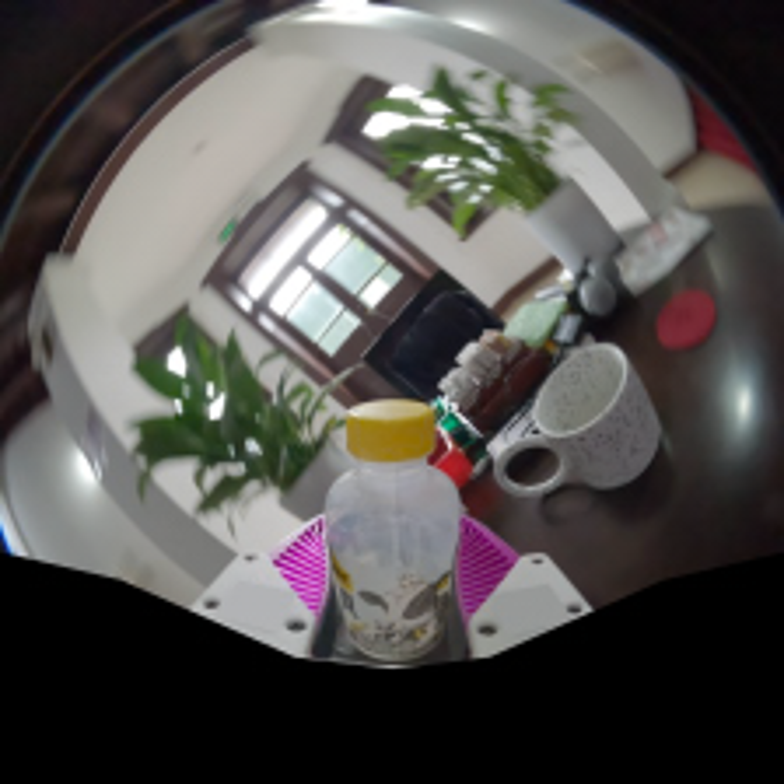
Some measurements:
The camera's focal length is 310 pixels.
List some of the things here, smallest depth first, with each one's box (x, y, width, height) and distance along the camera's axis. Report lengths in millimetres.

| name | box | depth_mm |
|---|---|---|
| white speckled mug | [494, 343, 168, 154] | 241 |
| dark gray round object | [578, 276, 38, 42] | 318 |
| red bottle cap | [434, 448, 38, 38] | 374 |
| green potted plant | [133, 315, 221, 221] | 439 |
| black monitor | [364, 270, 140, 132] | 935 |

